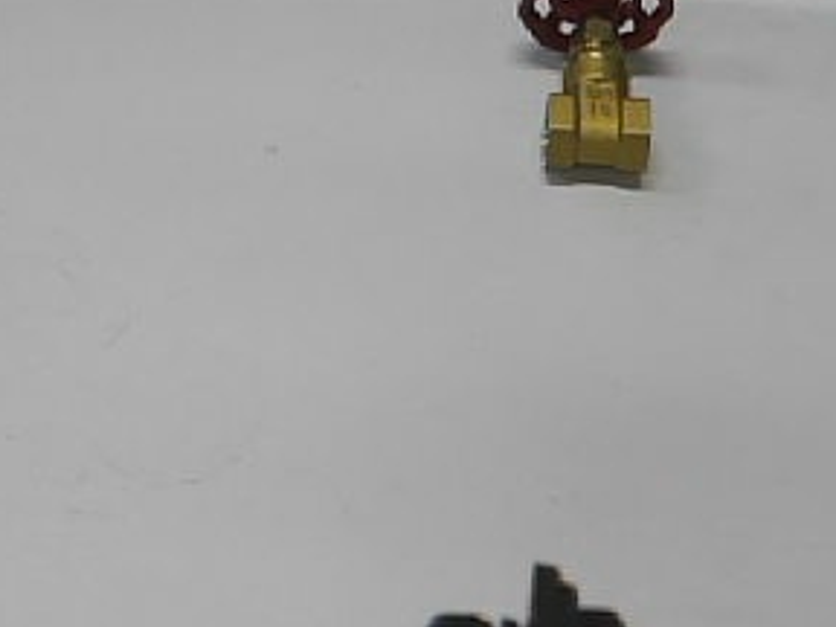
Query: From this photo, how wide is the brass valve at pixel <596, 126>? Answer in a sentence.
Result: Edge to edge, the brass valve at pixel <596, 126> spans 28 mm.
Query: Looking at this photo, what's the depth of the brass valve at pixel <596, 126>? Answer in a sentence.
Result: The depth at the brass valve at pixel <596, 126> is 458 mm.
